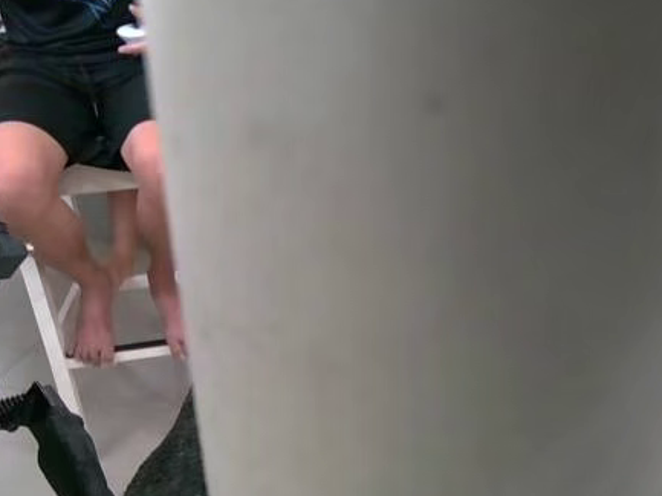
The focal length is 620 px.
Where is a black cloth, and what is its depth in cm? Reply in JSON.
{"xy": [90, 100], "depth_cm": 103.2}
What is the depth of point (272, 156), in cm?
5.3
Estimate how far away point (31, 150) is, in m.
0.954
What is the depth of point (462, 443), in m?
0.055
